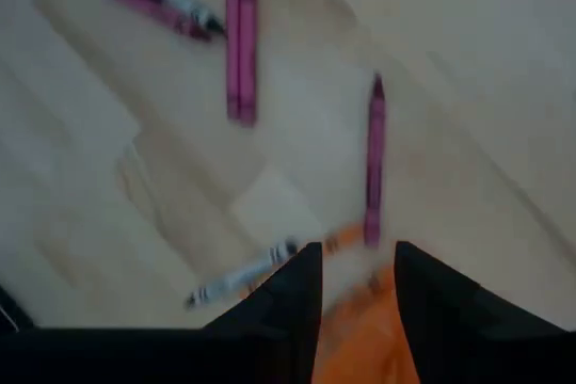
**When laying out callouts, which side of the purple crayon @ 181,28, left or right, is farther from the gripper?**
Left.

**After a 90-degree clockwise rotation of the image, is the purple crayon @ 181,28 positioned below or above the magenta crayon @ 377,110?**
Above.

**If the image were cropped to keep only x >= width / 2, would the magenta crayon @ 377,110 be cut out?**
No.

